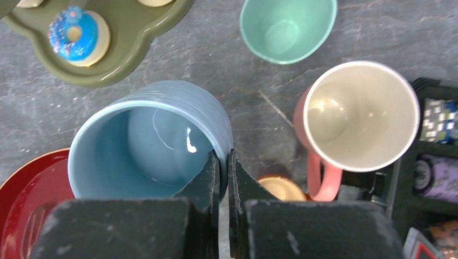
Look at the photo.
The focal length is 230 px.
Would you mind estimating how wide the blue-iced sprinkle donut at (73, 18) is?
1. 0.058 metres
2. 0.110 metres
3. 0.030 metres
1.
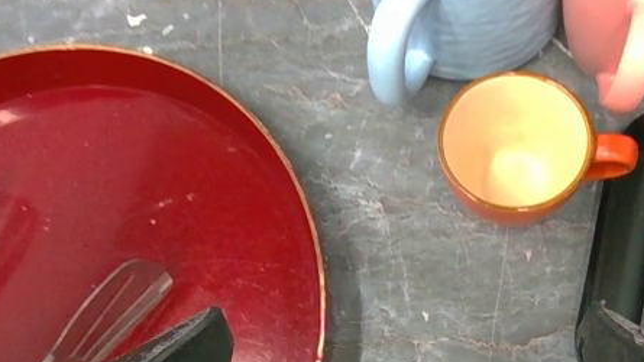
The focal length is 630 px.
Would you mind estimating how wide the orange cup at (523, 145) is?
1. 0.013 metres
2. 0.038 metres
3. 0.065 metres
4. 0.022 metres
3.
